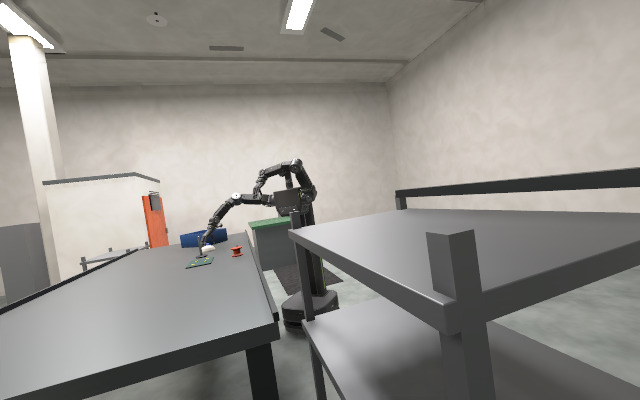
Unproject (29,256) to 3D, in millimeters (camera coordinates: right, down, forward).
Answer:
(-5077, 987, 4645)

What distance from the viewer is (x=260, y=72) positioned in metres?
6.678

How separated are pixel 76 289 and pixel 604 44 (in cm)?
621.0

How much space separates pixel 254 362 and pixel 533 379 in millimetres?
654

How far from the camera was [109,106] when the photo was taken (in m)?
6.259

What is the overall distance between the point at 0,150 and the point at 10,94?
1228mm

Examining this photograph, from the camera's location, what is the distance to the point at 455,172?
6363mm

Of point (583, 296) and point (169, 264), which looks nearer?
point (169, 264)

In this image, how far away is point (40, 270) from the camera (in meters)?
4.845

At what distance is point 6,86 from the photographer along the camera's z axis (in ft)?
18.611

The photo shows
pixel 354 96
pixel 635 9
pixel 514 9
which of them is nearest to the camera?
pixel 635 9

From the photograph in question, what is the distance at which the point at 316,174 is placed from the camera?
7.760 m

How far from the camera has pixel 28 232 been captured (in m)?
4.704

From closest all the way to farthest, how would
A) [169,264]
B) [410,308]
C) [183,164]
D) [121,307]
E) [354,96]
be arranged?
1. [410,308]
2. [121,307]
3. [169,264]
4. [183,164]
5. [354,96]

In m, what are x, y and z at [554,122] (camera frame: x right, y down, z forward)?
(3.804, -1.257, 4.311)

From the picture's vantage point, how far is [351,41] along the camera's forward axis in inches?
231.05

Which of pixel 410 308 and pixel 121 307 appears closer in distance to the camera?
pixel 410 308

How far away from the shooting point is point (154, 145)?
652.5 centimetres

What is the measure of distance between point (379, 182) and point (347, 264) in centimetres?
817.1

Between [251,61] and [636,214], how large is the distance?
6.560 meters

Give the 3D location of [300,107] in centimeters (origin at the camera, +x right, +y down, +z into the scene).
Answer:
(-56.1, -266.3, 765.1)

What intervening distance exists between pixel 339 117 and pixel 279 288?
5872 millimetres

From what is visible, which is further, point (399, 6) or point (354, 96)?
point (354, 96)
